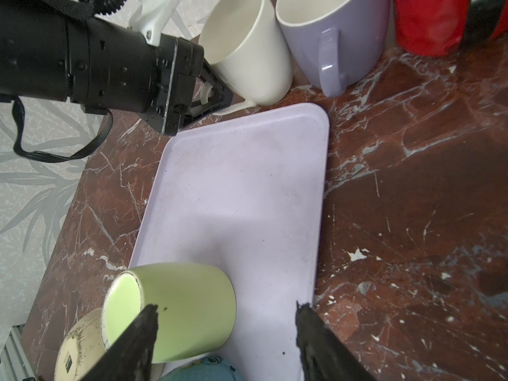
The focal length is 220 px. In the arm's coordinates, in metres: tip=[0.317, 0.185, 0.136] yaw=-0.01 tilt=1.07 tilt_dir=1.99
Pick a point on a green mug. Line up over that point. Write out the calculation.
Green mug: pixel (190, 290)
Spot straight below the gripper: (308, 309)
Error right in the image ≈ -0.082 m
Error up in the image ≈ 0.014 m
Image right, in the arm's axes = (cos(yaw), sin(yaw)) = (cos(-0.01), sin(-0.01)) = (1.000, -0.010)
Image up, in the arm's axes = (-sin(yaw), cos(yaw)) = (0.010, 1.000)
Move = error right × image right + error up × image up = -0.082 × (1.000, -0.010) + 0.014 × (0.010, 1.000) = (-0.082, 0.015) m
New position = tip + move = (0.317, 0.185) + (-0.082, 0.015) = (0.235, 0.200) m
Length of the move = √((-0.082)² + 0.015²) = 0.083 m
Lined up before the move (within 0.02 m)? 0.083 ≥ 0.02, so no
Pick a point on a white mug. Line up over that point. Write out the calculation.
White mug: pixel (243, 43)
Spot straight below the gripper: (308, 309)
Error right in the image ≈ 0.008 m (measured in the arm's xy plane; from this camera angle, the point appears left of the landing spot)
Error up in the image ≈ 0.204 m
Image right, in the arm's axes = (cos(yaw), sin(yaw)) = (cos(-0.01), sin(-0.01)) = (1.000, -0.010)
Image up, in the arm's axes = (-sin(yaw), cos(yaw)) = (0.010, 1.000)
Move = error right × image right + error up × image up = 0.008 × (1.000, -0.010) + 0.204 × (0.010, 1.000) = (0.010, 0.204) m
New position = tip + move = (0.317, 0.185) + (0.010, 0.204) = (0.327, 0.389) m
Length of the move = √(0.010² + 0.204²) = 0.204 m
Lined up before the move (within 0.02 m)? 0.204 ≥ 0.02, so no
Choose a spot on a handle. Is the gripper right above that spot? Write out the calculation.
Handle: pixel (330, 77)
Spot straight below the gripper: (308, 309)
Error right in the image ≈ 0.064 m
Error up in the image ≈ 0.158 m
Image right, in the arm's axes = (cos(yaw), sin(yaw)) = (cos(-0.01), sin(-0.01)) = (1.000, -0.010)
Image up, in the arm's axes = (-sin(yaw), cos(yaw)) = (0.010, 1.000)
Move = error right × image right + error up × image up = 0.064 × (1.000, -0.010) + 0.158 × (0.010, 1.000) = (0.066, 0.157) m
New position = tip + move = (0.317, 0.185) + (0.066, 0.157) = (0.383, 0.342) m
Length of the move = √(0.066² + 0.157²) = 0.170 m
Lined up (within 0.02 m)? 0.170 ≥ 0.02, so no
